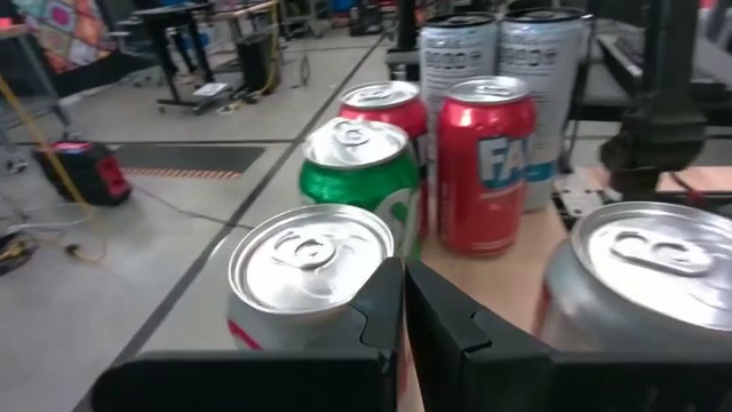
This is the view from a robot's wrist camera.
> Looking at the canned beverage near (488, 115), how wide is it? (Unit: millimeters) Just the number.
56
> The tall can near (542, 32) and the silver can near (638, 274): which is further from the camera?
tall can
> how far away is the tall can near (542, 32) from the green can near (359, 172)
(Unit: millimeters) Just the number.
174
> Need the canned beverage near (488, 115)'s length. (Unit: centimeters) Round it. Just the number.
13
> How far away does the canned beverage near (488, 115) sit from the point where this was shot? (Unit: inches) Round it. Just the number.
9
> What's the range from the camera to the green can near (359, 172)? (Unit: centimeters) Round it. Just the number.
17
